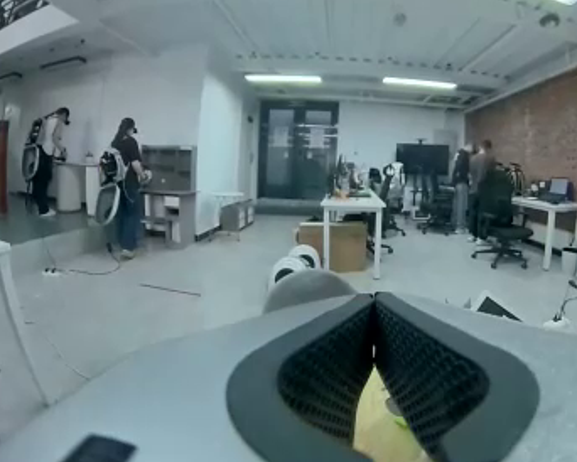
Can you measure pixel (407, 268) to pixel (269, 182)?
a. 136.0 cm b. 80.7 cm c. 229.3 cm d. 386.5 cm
d.
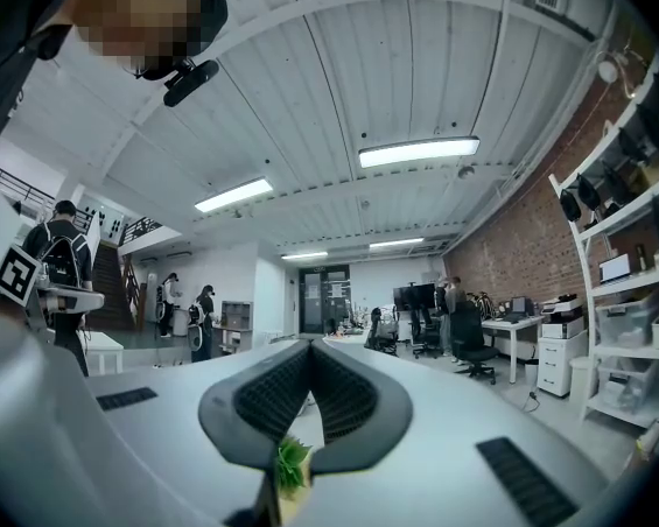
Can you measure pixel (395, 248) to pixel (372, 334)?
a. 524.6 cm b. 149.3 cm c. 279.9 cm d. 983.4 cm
c.
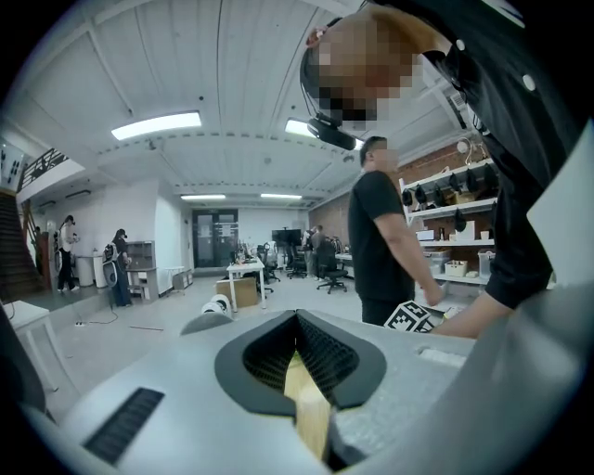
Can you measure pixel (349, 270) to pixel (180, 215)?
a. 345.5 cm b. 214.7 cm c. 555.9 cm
c.
